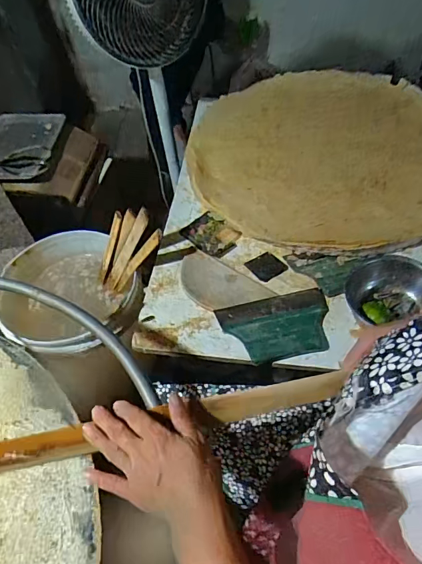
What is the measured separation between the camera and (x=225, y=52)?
1.995 metres

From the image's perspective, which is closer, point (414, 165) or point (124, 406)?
point (124, 406)

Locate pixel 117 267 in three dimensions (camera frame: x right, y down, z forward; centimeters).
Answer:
(-19.5, -2.8, 87.3)

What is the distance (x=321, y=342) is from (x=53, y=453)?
0.452 metres

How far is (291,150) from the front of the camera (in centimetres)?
99.7

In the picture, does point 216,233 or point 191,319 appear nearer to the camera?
point 191,319

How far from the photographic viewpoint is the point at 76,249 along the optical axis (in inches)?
37.23

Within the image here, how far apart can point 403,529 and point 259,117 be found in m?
1.017

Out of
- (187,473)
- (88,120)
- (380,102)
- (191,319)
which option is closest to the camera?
(187,473)

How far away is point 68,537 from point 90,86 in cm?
247.8

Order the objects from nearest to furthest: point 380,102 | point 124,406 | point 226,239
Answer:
point 124,406 < point 226,239 < point 380,102

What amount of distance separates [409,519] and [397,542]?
14mm

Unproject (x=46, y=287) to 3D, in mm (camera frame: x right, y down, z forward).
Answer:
(-357, 14, 905)

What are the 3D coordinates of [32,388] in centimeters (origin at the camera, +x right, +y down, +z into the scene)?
(-22.1, 13.3, 50.6)

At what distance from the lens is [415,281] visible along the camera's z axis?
72.0 centimetres

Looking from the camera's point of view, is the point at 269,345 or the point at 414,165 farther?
the point at 414,165

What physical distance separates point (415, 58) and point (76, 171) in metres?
1.720

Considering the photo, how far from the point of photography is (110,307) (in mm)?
893

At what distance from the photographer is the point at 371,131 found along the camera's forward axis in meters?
1.009

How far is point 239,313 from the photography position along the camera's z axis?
745mm

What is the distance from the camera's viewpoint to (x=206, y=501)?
345 millimetres

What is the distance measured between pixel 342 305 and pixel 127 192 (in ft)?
3.346

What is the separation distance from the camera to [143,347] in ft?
2.346
